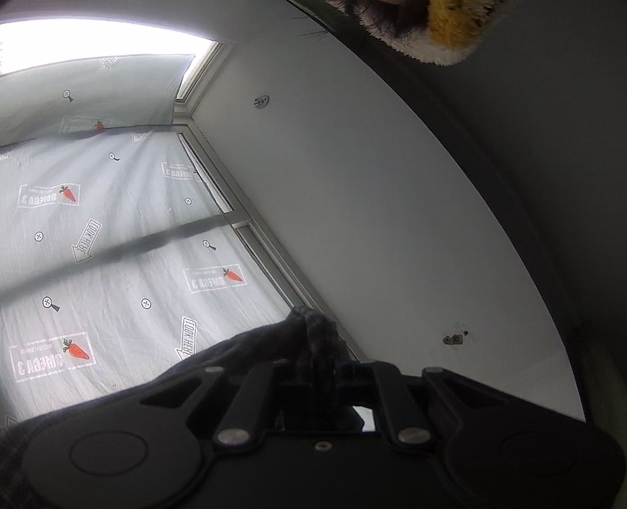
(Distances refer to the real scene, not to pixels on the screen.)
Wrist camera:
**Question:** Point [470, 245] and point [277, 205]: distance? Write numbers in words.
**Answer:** seventy-one centimetres

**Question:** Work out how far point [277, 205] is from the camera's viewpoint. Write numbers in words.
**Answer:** one hundred seventeen centimetres

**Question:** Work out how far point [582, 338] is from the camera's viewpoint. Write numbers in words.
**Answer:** seventy-eight centimetres

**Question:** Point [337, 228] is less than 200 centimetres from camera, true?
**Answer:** yes

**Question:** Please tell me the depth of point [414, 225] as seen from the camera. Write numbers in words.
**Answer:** ninety-three centimetres

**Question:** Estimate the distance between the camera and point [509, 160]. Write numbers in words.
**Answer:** eighty-four centimetres

